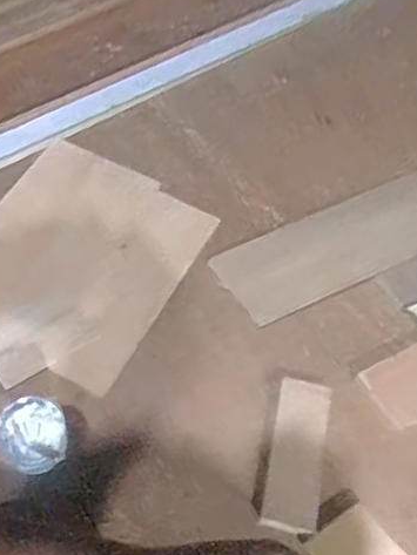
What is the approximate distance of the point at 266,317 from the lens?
781 millimetres

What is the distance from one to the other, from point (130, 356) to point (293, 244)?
24.6 cm

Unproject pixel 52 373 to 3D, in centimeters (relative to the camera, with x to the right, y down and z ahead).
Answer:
(-17.0, 10.5, 71.3)

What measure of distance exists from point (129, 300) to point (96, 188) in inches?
6.48

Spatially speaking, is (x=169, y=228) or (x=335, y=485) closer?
(x=335, y=485)

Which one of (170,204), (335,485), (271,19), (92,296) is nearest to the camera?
(335,485)

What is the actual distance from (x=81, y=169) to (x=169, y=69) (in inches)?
8.64

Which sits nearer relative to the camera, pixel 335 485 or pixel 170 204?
pixel 335 485

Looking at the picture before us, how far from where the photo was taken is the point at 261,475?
68.9 centimetres

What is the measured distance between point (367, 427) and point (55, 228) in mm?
414

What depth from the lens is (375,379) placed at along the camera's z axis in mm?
753

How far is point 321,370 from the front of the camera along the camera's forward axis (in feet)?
2.464

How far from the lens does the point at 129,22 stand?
39.52 inches

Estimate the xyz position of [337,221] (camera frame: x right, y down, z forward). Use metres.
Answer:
(0.155, -0.068, 0.875)

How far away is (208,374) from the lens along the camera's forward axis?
0.740 meters

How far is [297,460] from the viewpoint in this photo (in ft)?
2.281

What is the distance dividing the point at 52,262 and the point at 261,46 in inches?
18.79

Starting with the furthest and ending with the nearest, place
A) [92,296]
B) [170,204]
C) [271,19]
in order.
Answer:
[271,19] → [170,204] → [92,296]

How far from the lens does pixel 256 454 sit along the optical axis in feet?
2.294

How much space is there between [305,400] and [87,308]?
0.259 m

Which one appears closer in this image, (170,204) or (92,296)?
(92,296)

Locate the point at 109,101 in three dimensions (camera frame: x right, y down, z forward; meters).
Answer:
(-0.138, -0.242, 0.939)

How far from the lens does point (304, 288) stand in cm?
80.8
